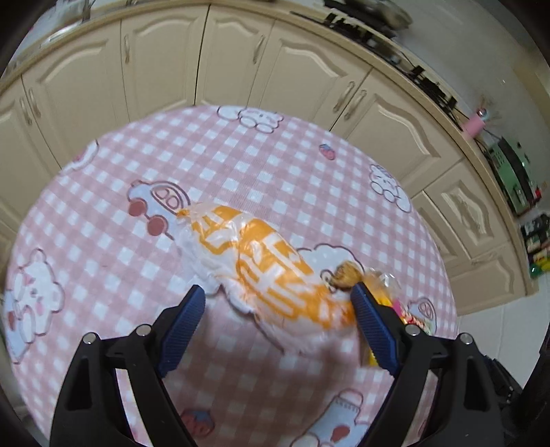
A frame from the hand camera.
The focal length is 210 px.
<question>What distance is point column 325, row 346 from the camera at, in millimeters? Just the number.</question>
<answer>149</answer>
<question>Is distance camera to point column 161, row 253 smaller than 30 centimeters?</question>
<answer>yes</answer>
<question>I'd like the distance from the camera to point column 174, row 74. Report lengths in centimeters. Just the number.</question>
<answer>77.8</answer>
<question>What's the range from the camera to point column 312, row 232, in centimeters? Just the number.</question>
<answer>18.9</answer>
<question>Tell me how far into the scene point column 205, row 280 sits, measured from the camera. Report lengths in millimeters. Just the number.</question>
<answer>135</answer>
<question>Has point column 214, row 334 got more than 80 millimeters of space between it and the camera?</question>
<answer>yes</answer>
